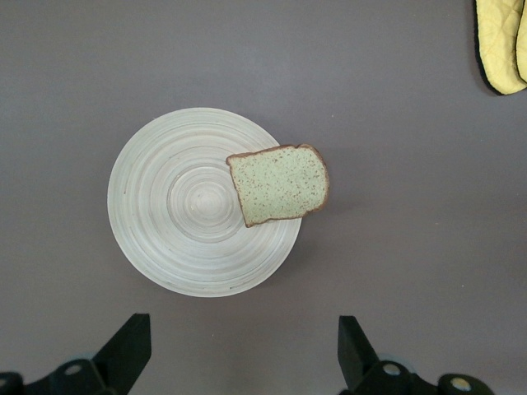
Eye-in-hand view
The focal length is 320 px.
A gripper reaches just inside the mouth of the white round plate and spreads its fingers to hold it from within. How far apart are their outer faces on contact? 0.277 metres
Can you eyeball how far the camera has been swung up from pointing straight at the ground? 10°
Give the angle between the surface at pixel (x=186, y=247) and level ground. 11°
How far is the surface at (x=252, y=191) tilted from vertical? 72°
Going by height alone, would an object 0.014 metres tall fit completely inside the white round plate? yes
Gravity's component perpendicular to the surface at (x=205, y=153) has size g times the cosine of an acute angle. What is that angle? 14°
